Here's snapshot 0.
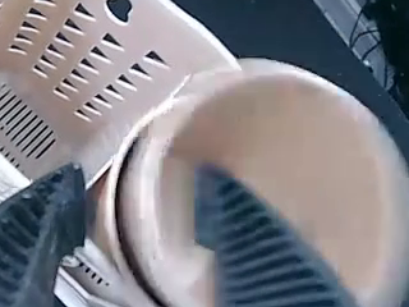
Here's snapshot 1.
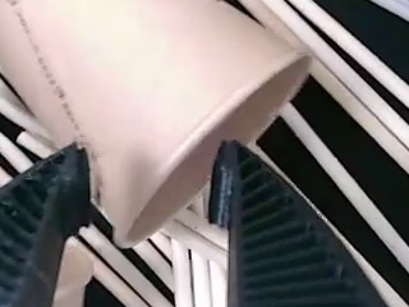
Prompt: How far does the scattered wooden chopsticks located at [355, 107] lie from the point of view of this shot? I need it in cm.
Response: 21.6 cm or so.

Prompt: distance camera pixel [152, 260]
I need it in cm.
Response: The depth is 21.0 cm.

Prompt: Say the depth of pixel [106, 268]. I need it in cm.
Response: Somewhere near 20.9 cm.

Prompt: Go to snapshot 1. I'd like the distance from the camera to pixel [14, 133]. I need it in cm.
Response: 20.8 cm, roughly.

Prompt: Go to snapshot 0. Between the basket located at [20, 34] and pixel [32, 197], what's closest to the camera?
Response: Pretty sure it's pixel [32, 197].

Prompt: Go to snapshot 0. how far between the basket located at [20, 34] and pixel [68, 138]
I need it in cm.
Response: I'd say 6.9 cm.

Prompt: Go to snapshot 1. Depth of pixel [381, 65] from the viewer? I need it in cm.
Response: Pixel [381, 65] sits about 21.6 cm away.

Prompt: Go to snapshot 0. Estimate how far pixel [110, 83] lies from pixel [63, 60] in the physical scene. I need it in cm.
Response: Around 2.7 cm.

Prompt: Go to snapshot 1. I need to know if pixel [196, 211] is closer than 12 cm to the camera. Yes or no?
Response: no

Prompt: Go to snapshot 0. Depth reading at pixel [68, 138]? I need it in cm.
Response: The depth is 31.1 cm.

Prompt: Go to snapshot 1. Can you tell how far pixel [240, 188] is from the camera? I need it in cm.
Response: Roughly 12.2 cm.

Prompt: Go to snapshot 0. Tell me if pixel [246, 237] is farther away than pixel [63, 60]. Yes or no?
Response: no

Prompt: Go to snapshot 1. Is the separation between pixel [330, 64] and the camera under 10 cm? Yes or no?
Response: no

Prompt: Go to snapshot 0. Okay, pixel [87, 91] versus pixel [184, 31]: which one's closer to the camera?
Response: Looks like pixel [184, 31].

